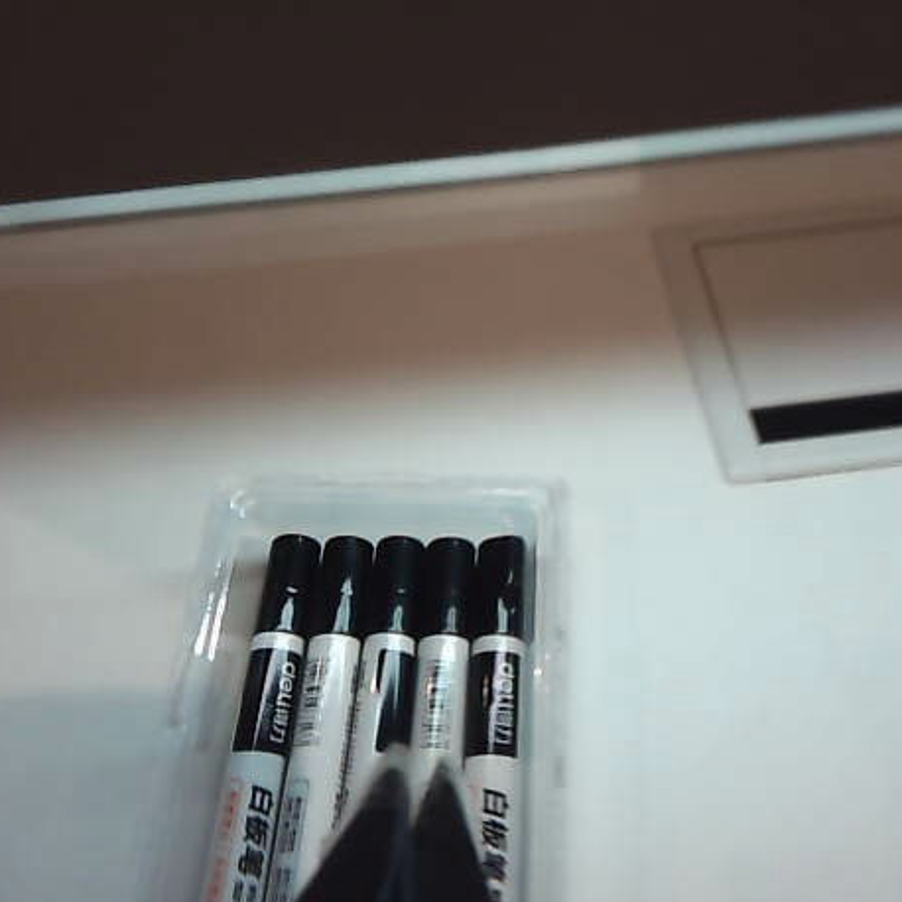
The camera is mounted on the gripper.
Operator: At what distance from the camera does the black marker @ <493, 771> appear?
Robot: 22.8 cm.
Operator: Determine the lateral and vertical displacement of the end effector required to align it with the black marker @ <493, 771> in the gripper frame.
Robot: 0.7 cm right and 10.4 cm down.
